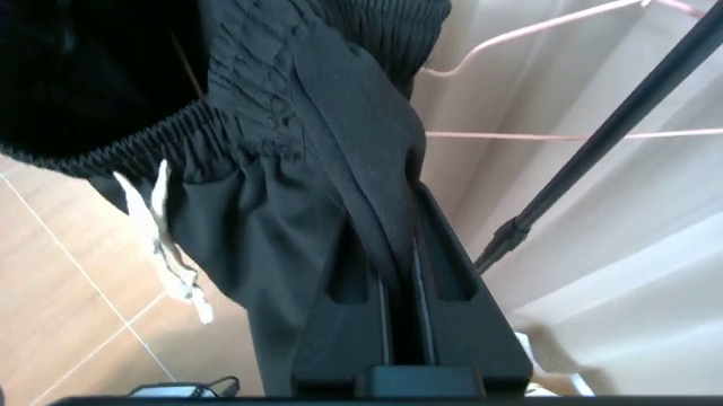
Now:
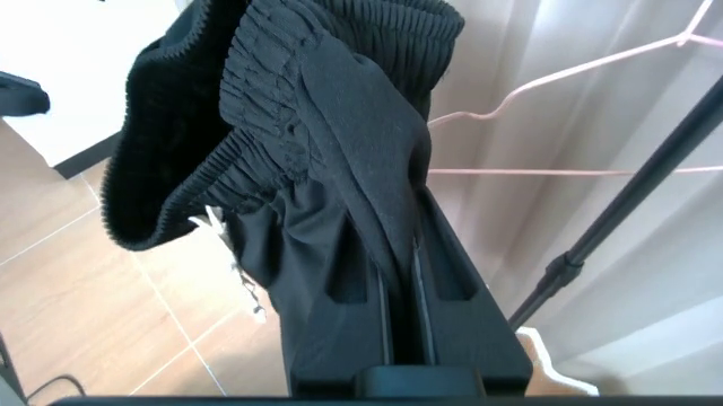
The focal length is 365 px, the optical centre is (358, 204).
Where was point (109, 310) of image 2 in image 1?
[23, 294]
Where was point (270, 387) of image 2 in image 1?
[218, 361]
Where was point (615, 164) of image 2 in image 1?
[558, 128]
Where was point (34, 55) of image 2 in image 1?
out of view
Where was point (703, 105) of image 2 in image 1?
[662, 69]
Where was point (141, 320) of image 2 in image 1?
[65, 302]
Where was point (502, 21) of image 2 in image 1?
out of view
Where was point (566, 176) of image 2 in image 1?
[511, 140]
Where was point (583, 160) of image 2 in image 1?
[528, 125]
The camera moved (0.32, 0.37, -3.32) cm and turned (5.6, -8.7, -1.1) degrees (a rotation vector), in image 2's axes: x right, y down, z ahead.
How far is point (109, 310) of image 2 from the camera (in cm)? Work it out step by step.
In image 1: (23, 294)
Lens distortion: small
Without the rotation = (23, 294) rotated by (-5.6, 8.7, 1.1) degrees = (105, 315)
Disparity in y = 315 - 310 = 5 px, too small to triangulate
Depth by eye: about 130.7 cm
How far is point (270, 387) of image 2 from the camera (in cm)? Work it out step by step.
In image 1: (218, 361)
Lens distortion: small
Without the rotation = (218, 361) rotated by (-5.6, 8.7, 1.1) degrees = (270, 394)
Disparity in y = 394 - 387 = 7 px, too small to triangulate
Depth by eye: about 117.4 cm
